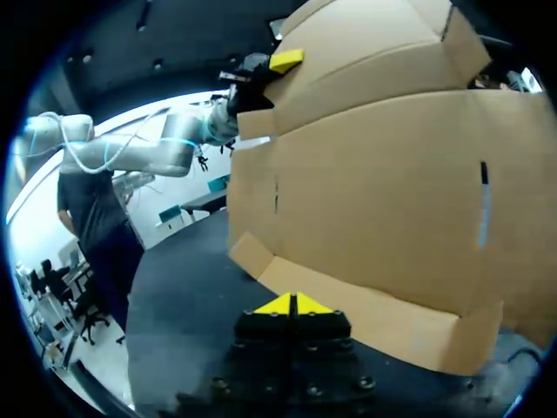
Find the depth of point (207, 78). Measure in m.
2.335 meters
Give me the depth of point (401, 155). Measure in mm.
91 millimeters
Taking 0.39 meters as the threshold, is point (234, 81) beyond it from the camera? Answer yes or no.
no
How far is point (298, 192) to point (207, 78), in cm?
378.0 centimeters
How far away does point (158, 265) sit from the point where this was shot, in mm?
313 millimeters
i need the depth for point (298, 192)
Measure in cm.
17.8 centimeters
